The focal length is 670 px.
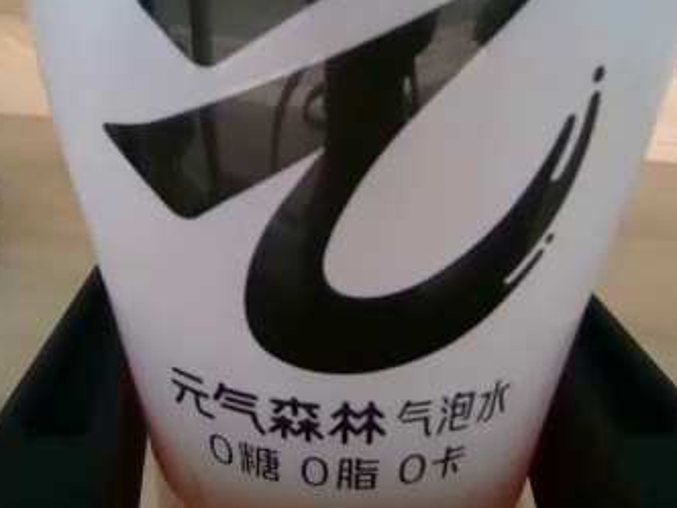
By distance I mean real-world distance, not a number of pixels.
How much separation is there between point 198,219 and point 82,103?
16 mm

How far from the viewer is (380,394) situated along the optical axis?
7.3 cm

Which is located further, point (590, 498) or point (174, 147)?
point (590, 498)

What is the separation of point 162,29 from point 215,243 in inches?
0.80

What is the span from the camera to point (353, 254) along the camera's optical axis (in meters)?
0.064

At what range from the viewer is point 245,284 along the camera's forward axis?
0.217ft

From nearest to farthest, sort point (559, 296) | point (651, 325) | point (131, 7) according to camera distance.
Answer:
1. point (131, 7)
2. point (559, 296)
3. point (651, 325)

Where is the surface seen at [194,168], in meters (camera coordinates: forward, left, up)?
(0.060, 0.013, 0.008)

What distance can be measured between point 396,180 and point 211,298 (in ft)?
0.074

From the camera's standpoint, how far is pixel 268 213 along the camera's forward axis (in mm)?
62

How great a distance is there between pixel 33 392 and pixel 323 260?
44mm

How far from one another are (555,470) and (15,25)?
0.698 metres

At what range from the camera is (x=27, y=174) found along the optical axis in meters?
0.547

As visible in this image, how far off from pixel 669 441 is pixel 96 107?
7.2 cm

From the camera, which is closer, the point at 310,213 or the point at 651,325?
the point at 310,213

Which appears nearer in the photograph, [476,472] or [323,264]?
[323,264]

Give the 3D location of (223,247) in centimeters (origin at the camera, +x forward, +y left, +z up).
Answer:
(6.5, 1.1, 0.1)

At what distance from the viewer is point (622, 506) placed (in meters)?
0.074

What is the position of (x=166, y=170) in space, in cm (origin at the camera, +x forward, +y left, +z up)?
(6.1, 1.6, 0.8)

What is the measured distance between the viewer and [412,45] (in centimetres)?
5.4

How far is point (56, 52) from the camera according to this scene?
62 millimetres

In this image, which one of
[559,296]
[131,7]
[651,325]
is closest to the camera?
[131,7]

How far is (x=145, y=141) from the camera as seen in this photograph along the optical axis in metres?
0.061
